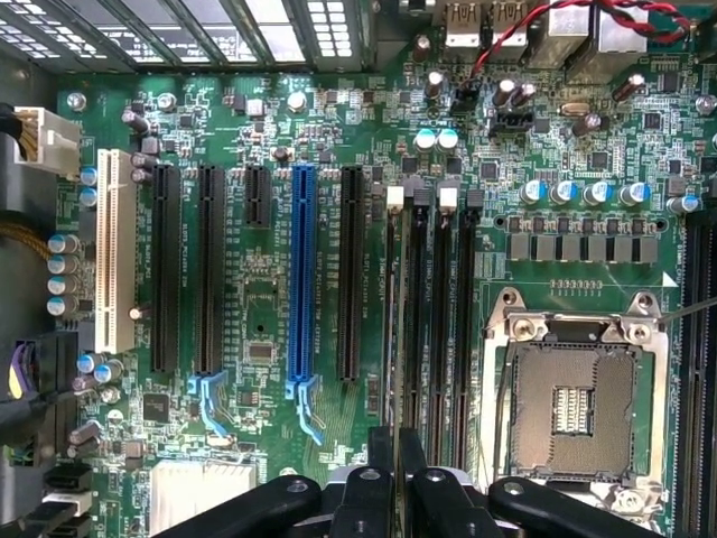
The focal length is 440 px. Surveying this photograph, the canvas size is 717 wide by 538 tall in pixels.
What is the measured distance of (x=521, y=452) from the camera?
188 millimetres

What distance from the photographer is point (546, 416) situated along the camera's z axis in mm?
187

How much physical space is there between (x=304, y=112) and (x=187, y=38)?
53 millimetres

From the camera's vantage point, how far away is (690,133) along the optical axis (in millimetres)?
182

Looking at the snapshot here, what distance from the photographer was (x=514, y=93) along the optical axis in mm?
180

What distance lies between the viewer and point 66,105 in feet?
0.650

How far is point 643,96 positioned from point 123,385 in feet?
0.852

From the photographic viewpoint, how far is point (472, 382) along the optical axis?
19.0 centimetres

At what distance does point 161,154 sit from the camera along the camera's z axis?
19.7 cm

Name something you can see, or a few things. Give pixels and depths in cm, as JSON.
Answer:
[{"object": "empty CPU socket", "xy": [573, 405], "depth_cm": 18.6}, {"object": "white latches", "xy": [394, 200], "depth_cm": 17.3}, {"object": "ram", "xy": [392, 337], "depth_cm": 19.1}]

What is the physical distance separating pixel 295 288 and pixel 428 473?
10.2 centimetres

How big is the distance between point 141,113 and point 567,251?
195mm

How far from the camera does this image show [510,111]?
184mm

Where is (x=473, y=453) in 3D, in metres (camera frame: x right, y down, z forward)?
(0.050, 0.077, 0.190)

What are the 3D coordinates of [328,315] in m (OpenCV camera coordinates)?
(-0.013, 0.018, 0.194)
